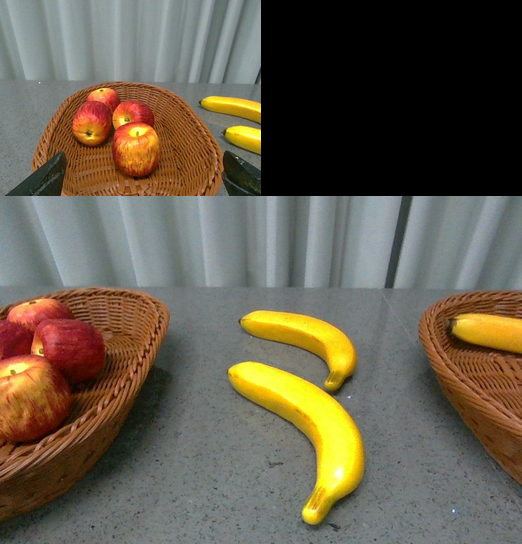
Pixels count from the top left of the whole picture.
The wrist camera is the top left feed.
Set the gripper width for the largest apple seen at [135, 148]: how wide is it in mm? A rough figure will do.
64
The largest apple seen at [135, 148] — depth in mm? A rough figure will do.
238
